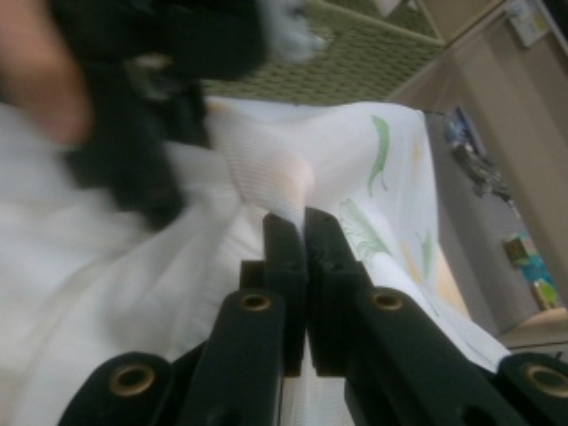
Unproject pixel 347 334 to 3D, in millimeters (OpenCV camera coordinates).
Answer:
(13, 25, 79)

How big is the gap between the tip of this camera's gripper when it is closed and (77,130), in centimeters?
9.2

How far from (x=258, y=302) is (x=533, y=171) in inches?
61.86

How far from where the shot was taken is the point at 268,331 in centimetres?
6.3

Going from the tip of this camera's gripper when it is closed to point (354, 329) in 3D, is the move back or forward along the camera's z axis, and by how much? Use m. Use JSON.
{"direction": "back", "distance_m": 0.042}

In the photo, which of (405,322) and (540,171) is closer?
(405,322)

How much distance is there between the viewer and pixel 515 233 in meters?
1.816

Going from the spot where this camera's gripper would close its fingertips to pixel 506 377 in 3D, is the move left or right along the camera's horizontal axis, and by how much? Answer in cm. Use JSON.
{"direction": "right", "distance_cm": 3.0}

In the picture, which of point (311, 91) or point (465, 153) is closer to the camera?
point (311, 91)

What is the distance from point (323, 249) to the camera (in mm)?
89

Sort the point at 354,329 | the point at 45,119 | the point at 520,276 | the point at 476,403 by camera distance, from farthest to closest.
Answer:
the point at 520,276 > the point at 45,119 > the point at 354,329 > the point at 476,403

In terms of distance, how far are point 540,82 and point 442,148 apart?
0.666 metres

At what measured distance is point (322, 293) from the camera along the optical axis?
0.080m

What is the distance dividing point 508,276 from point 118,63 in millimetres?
2016

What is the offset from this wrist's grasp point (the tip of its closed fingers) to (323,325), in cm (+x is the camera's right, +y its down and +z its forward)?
(0.6, 1.7, -3.2)

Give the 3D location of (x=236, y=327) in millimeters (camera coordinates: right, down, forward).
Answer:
(-8, 19, 64)

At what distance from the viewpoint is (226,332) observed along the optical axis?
0.062 metres

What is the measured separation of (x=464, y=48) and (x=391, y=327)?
1722 mm

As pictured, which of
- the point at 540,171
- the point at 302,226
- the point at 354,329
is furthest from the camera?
the point at 540,171

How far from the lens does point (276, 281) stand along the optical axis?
8.0 cm

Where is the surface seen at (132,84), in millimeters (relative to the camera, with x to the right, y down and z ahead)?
(-55, -47, 136)

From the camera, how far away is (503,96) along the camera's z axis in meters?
1.423

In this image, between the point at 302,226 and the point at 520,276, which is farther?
the point at 520,276

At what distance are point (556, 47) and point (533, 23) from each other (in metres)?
0.113

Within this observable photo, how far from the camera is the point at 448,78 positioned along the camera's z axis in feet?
5.214

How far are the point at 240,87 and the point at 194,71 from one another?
251 millimetres

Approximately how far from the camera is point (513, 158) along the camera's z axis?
1.419 metres
